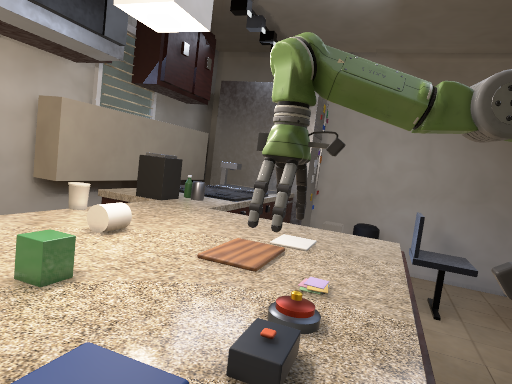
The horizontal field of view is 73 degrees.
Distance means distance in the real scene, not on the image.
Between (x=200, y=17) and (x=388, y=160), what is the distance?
3.869 m

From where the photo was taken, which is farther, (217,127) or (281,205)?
(217,127)

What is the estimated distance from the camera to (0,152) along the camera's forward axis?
8.733 ft

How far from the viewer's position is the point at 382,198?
4.759m

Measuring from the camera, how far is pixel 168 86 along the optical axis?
3.778 meters

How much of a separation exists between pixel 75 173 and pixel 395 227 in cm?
391.5

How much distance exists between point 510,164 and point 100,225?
15.485 feet

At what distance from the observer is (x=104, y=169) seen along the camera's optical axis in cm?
324.2

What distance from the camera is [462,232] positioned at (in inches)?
174.61

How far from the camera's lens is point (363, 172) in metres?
4.834

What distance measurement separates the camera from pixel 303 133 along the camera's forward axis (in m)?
0.543

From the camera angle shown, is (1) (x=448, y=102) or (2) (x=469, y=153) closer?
(1) (x=448, y=102)

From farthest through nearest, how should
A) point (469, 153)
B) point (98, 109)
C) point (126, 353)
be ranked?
point (469, 153)
point (98, 109)
point (126, 353)

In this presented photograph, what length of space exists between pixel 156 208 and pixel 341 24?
3.174 meters

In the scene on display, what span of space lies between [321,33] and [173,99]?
81.47 inches

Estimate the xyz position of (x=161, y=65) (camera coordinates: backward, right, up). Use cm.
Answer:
(-361.8, -98.7, 132.1)

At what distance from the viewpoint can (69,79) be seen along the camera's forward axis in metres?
3.124

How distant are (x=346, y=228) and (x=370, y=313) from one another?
4.182m

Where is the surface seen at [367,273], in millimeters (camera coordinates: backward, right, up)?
(-1249, 402, -294)

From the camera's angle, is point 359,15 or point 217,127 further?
point 217,127

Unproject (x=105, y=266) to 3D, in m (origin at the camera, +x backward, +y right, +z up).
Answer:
(-0.993, -0.432, -0.214)

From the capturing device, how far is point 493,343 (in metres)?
2.939

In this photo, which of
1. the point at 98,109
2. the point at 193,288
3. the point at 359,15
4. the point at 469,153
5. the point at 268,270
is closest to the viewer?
the point at 193,288
